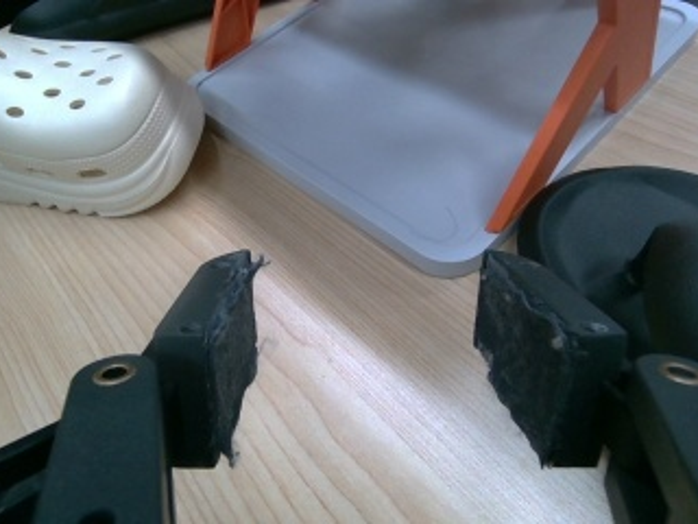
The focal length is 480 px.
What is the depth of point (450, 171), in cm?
24.9
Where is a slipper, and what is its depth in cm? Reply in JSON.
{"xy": [16, 118], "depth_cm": 24.4}
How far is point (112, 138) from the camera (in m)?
0.24
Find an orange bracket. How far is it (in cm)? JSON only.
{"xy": [232, 38], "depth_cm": 33.4}
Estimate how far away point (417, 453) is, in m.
0.18
